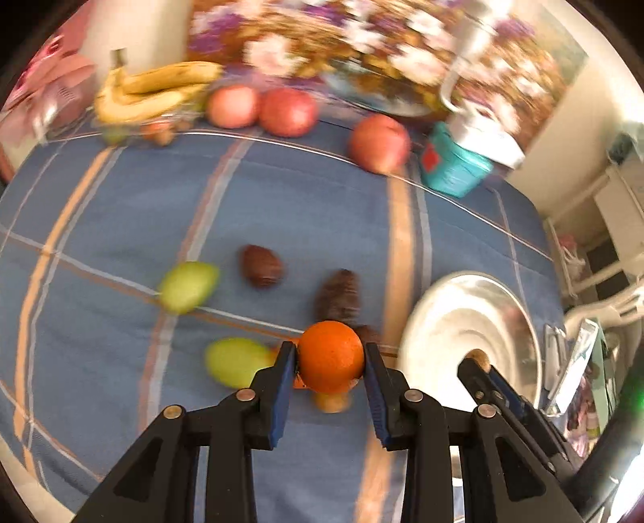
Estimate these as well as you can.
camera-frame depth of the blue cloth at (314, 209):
0.244 m
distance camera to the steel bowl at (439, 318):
0.235 m
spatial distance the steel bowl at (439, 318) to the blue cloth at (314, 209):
0.170 m
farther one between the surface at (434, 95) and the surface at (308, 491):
the surface at (434, 95)
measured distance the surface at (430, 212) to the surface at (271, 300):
0.222 m
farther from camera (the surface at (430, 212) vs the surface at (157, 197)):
the surface at (430, 212)
